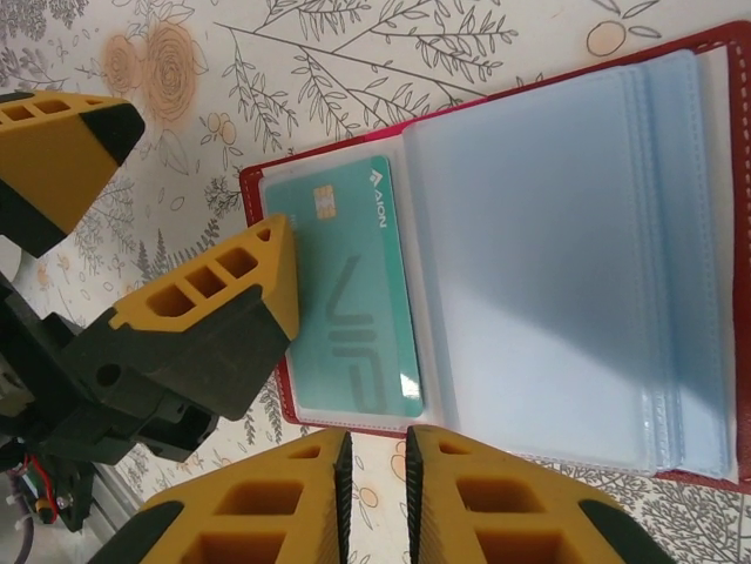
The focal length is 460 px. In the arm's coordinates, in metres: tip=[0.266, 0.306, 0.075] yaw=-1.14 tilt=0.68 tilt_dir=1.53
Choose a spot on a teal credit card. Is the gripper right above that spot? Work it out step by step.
Teal credit card: at (353, 357)
Spot straight below the gripper: (483, 372)
Error right in the picture ≈ -0.048 m
Error up in the picture ≈ -0.004 m
Picture right, in the arm's axes = (cos(yaw), sin(yaw)) = (cos(-1.14), sin(-1.14)) = (0.418, -0.909)
Picture up, in the arm's axes = (-sin(yaw), cos(yaw)) = (0.909, 0.418)
Move = error right · picture right + error up · picture up = -0.048 · (0.418, -0.909) + (-0.004) · (0.909, 0.418) = (-0.024, 0.042) m
Goal = tip + move = (0.266, 0.306) + (-0.024, 0.042) = (0.242, 0.348) m
Distance to move = √((-0.024)² + 0.042²) = 0.048 m
Lined up (within 0.02 m)? 0.048 ≥ 0.02, so no
